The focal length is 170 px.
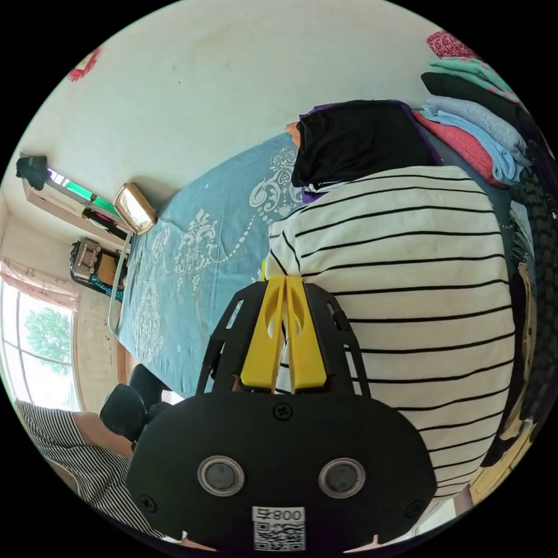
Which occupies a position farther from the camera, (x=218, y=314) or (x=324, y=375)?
(x=218, y=314)

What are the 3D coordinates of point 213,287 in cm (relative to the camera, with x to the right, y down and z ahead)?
(-23.6, 3.1, 57.5)

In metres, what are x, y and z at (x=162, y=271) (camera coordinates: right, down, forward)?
(-0.674, -0.048, 0.833)

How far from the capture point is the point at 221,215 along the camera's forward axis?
2.255 ft

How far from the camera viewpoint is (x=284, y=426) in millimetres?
40

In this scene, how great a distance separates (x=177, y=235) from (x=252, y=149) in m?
0.647

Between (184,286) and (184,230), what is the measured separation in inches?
14.32

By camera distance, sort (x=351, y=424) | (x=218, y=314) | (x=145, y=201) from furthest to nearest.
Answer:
(x=145, y=201)
(x=218, y=314)
(x=351, y=424)

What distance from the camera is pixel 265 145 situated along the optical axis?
730 millimetres

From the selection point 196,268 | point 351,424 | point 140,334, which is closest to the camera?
point 351,424

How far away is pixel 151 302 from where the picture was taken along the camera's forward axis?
80.8cm

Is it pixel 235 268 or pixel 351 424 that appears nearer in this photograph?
pixel 351 424

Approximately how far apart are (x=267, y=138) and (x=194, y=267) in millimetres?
790

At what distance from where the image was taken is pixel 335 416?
4.1cm

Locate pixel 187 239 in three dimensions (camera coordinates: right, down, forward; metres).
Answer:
(-0.479, -0.209, 0.787)

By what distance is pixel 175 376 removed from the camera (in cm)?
54.9

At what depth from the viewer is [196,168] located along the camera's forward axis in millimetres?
926

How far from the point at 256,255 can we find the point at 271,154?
1.778 ft

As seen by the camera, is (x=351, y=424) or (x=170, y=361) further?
(x=170, y=361)

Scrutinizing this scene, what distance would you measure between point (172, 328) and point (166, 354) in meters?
0.129

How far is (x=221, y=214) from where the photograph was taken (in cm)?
69.1

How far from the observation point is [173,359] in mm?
574

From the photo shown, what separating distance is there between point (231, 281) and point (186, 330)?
0.942 feet
